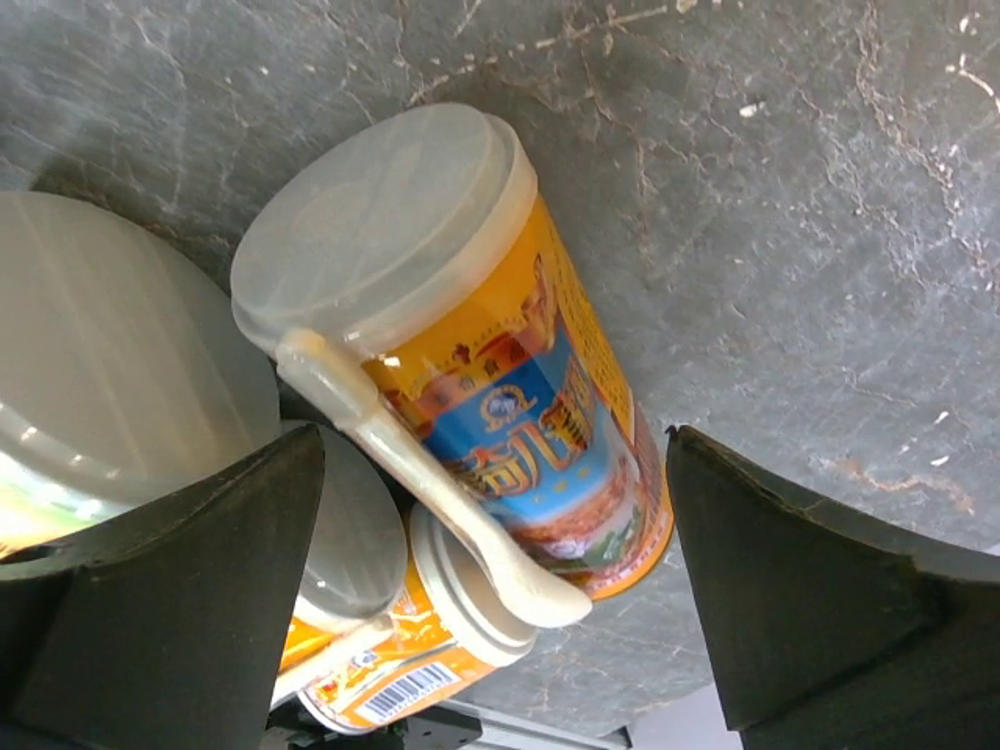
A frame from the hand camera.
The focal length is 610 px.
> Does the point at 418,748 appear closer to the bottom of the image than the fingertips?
yes
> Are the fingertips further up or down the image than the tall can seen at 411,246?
down
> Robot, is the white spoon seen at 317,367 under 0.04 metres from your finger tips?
no
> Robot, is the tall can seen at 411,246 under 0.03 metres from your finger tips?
no
